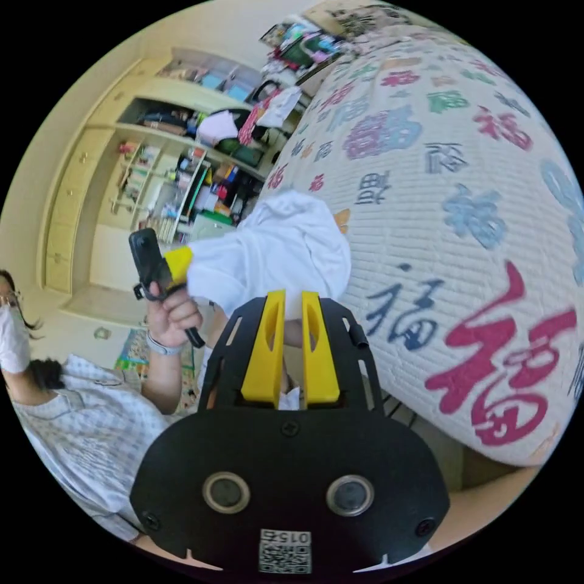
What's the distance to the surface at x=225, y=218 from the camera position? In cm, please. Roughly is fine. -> 215 cm.
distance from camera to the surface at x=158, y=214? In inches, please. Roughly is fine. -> 69 in.
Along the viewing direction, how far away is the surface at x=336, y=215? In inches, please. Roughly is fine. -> 12 in.
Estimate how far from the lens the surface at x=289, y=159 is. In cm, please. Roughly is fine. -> 55 cm.
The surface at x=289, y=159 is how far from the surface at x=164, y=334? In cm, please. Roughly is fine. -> 71 cm.
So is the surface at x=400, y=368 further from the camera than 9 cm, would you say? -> Yes.
